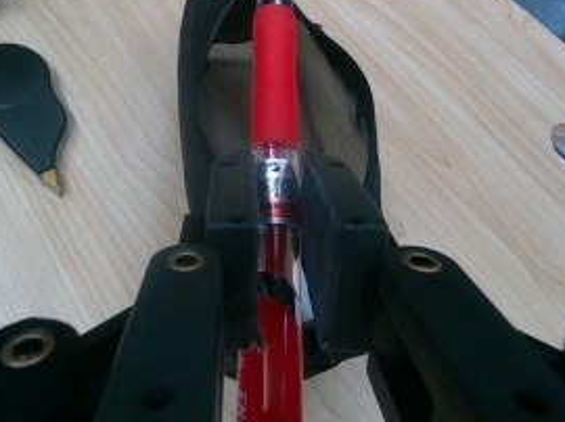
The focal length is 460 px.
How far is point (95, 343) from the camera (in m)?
0.065
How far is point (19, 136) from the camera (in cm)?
24.3
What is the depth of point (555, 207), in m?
0.288
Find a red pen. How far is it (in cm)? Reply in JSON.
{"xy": [270, 362], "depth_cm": 8.8}
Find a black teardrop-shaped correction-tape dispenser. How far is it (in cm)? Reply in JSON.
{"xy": [5, 86], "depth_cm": 25.5}
